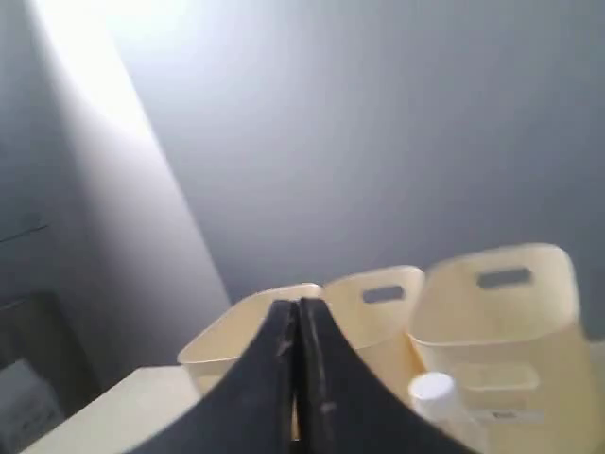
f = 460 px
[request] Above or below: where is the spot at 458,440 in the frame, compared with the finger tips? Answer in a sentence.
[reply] The spot at 458,440 appears below the finger tips in the frame.
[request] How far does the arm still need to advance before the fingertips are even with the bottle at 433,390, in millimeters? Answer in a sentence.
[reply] The fingertips would come level with the bottle at 433,390 after a forward move of 213 mm.
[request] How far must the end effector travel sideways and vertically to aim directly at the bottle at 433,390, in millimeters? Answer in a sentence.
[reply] The in-plane displacement between the gripper axis and the bottle at 433,390 amounts to 114 mm to the right and 209 mm down.
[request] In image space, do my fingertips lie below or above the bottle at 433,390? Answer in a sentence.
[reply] In the image, the fingertips are above the bottle at 433,390.
